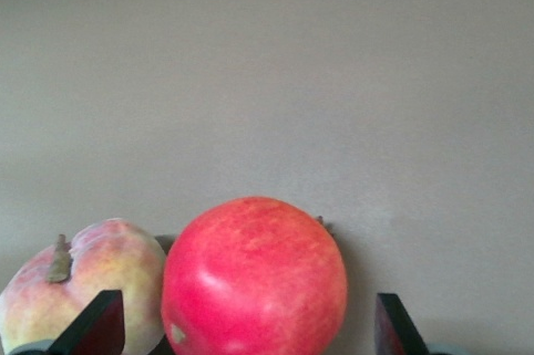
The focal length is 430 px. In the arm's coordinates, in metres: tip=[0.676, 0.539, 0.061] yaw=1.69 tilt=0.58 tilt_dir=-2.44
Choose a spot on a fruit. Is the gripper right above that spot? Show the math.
Fruit: at (255, 283)
Where the gripper would land: (253, 302)
Error right in the picture: about 0.007 m
Error up in the picture: about 0.006 m
Picture right, in the arm's axes = (cos(yaw), sin(yaw)) = (cos(1.69), sin(1.69)) = (-0.119, 0.993)
Picture up, in the arm's axes = (-sin(yaw), cos(yaw)) = (-0.993, -0.119)
Move = error right * picture right + error up * picture up = 0.007 * (-0.119, 0.993) + 0.006 * (-0.993, -0.119) = (-0.007, 0.006) m
New position = tip + move = (0.676, 0.539) + (-0.007, 0.006) = (0.669, 0.545) m
Length of the move = sqrt((-0.007)^2 + 0.006^2) = 0.009 m
Lined up (within 0.02 m)? 0.009 < 0.02, so yes
